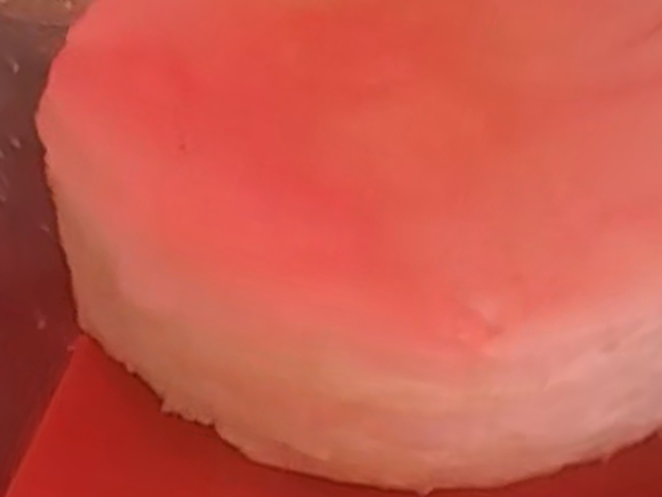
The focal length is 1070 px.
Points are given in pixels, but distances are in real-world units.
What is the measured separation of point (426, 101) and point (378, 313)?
0.132 m

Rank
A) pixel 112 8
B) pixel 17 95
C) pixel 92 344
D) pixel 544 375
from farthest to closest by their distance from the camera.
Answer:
1. pixel 17 95
2. pixel 112 8
3. pixel 92 344
4. pixel 544 375

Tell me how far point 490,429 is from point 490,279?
6.1cm

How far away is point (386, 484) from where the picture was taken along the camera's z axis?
17.45 inches

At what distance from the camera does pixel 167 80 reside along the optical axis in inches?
20.64

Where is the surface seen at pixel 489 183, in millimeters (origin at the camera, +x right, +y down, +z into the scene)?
(70, -29, 472)

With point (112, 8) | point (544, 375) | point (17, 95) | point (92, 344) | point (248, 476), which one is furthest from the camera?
point (17, 95)

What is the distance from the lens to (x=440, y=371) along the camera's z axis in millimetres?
415

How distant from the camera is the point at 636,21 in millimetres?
509

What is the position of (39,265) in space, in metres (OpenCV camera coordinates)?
(-0.397, 0.024, 1.456)

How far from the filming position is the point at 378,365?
1.373 feet

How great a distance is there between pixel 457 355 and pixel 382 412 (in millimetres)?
37

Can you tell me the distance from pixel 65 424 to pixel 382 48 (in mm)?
240

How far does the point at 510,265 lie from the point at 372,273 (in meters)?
0.057

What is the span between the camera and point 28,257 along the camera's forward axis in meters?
1.472

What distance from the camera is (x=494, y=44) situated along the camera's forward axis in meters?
0.528

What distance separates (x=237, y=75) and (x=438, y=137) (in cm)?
10.8

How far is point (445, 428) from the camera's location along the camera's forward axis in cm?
41.9

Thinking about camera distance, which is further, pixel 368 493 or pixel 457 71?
pixel 457 71

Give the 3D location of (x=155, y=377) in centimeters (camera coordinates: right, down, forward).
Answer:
(-7.9, 5.8, 47.6)

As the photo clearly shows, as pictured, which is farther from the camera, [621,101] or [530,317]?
[621,101]

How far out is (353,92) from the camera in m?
0.525

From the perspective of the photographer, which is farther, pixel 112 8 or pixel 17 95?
pixel 17 95
